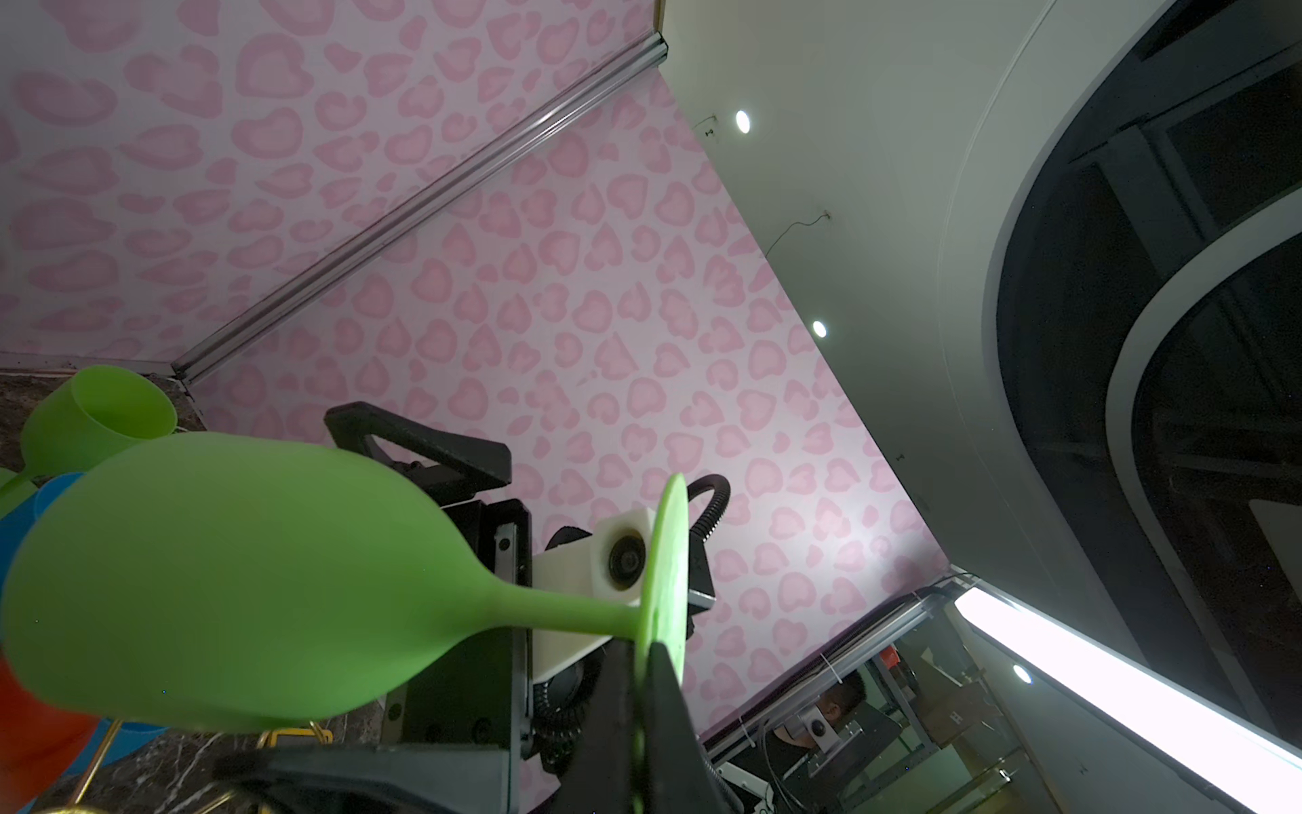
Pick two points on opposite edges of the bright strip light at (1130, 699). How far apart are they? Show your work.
True size ≈ 6.5 cm
Edges: (1118, 721), (1147, 671)
Size in pixels = √((1147 - 1118)² + (721 - 671)²) = 58 px
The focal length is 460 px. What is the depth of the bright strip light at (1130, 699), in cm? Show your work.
Depth = focal length · true size / size in pixels = 460 · 6.5 / 58 = 51.6 cm
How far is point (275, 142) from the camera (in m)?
0.533
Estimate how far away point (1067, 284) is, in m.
1.952
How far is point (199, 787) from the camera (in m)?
0.475
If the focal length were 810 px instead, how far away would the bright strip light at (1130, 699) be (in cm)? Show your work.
Depth = focal length · true size / size in pixels = 810 · 6.5 / 58 = 90.8 cm
